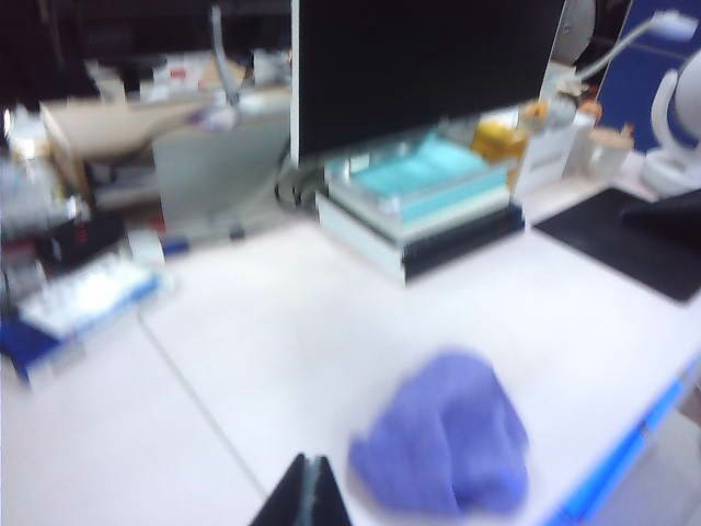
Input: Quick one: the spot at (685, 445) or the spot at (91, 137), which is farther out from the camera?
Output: spot at (685, 445)
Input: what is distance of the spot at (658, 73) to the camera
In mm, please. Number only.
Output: 2538
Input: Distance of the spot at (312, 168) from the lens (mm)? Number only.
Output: 845
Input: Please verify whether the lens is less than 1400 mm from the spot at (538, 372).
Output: yes
